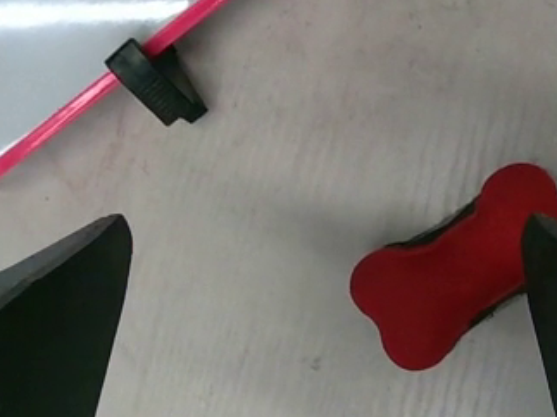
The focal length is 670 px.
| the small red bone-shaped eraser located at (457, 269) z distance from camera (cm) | 20.3 |
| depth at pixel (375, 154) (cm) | 23.6 |
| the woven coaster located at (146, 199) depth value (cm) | woven coaster not visible |
